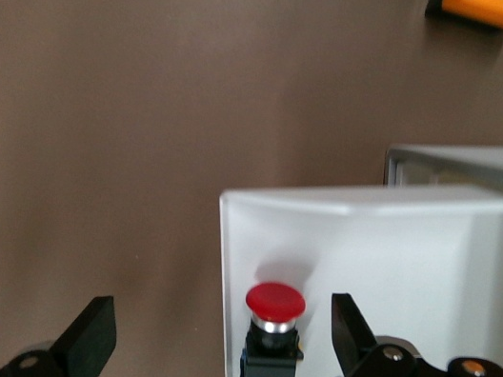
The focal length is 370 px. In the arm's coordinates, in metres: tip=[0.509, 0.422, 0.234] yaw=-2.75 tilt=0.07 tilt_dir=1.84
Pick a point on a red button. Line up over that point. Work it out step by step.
Red button: pixel (274, 319)
Going straight down, the gripper lands at: (231, 233)
Error right in the image ~ 0.027 m
Error up in the image ~ -0.047 m
Image right, in the arm's axes = (cos(yaw), sin(yaw)) = (cos(-2.75), sin(-2.75)) = (-0.924, -0.382)
Image up, in the arm's axes = (-sin(yaw), cos(yaw)) = (0.382, -0.924)
Move = error right * image right + error up * image up = 0.027 * (-0.924, -0.382) + (-0.047) * (0.382, -0.924) = (-0.043, 0.033) m
New position = tip + move = (0.509, 0.422) + (-0.043, 0.033) = (0.466, 0.455) m
Length of the move = sqrt((-0.043)**2 + 0.033**2) = 0.054 m
Lined up before the move (within 0.02 m)? 0.054 >= 0.02, so no
